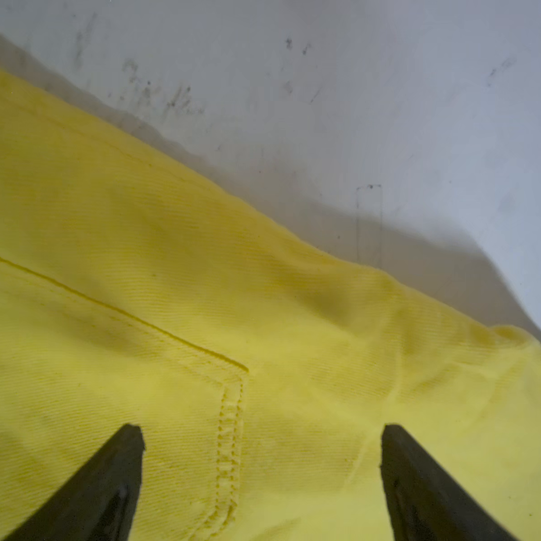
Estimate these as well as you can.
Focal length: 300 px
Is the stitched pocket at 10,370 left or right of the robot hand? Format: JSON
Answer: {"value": "left"}
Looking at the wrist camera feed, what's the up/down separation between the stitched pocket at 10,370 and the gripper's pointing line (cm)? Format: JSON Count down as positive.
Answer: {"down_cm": -0.9}
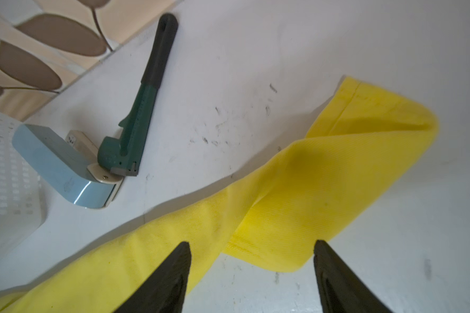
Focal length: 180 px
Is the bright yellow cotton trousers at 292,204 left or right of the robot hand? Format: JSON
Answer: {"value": "right"}
